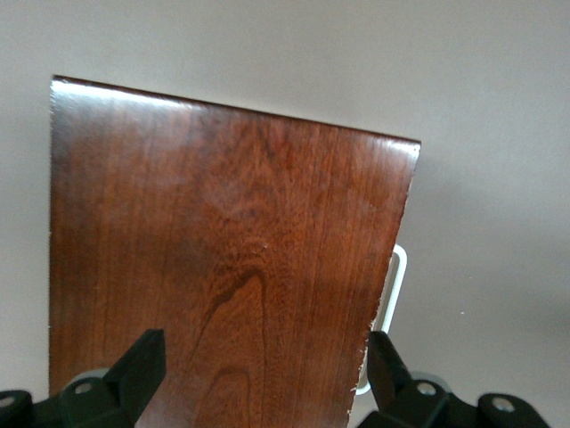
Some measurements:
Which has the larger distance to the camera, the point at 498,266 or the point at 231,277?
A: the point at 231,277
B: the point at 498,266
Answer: B
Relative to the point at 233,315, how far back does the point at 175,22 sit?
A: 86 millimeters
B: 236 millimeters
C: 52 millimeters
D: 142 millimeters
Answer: D
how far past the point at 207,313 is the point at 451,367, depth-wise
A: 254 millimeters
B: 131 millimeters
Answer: A
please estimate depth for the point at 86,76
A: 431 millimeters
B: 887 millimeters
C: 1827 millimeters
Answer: A
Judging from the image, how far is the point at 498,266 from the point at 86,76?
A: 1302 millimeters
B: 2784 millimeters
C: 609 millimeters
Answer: C
